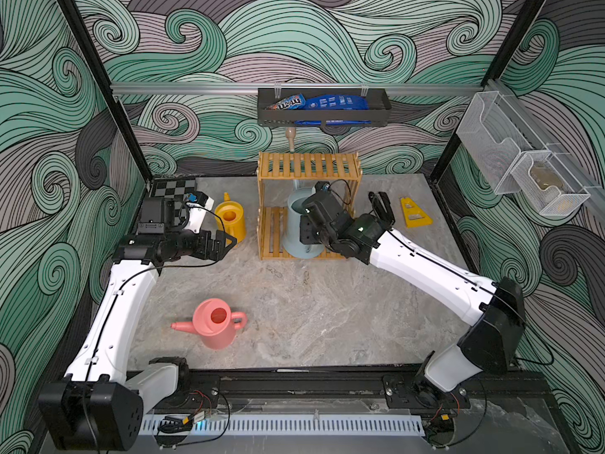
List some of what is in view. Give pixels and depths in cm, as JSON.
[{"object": "small candy packet", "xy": [294, 102], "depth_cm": 93.4}, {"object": "blue snack bag", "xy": [324, 102], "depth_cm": 93.9}]
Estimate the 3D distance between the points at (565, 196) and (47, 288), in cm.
120.9
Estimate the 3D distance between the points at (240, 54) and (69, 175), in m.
0.59
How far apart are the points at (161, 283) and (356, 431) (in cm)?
65.1
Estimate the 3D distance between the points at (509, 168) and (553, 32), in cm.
34.7
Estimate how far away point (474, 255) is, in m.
1.04
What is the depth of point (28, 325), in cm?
68.1
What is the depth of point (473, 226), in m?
1.05
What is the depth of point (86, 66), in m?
0.89
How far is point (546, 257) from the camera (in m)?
0.77
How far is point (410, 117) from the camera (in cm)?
106.8
